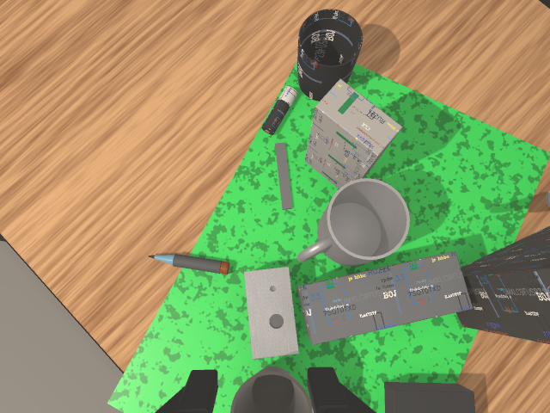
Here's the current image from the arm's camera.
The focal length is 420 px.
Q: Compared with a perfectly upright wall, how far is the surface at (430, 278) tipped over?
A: 90°
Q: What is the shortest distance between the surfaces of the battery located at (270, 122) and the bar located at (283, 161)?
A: 1.1cm
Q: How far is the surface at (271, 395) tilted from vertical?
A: 90°
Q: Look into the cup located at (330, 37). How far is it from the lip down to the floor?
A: 9.1cm
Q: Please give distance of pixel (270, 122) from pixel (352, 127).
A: 18.2cm
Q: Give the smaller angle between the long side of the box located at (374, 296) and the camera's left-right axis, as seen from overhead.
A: 12°
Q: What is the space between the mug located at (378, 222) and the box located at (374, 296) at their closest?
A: 0.9cm
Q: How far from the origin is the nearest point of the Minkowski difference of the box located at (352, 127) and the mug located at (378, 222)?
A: 0.6cm
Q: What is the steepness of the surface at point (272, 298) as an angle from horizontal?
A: 0°
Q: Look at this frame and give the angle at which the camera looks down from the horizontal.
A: 79°
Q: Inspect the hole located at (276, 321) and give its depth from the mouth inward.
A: 2.2cm
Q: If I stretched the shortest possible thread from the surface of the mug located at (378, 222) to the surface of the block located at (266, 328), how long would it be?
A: 1.3cm
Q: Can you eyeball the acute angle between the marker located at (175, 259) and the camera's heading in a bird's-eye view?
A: 78°
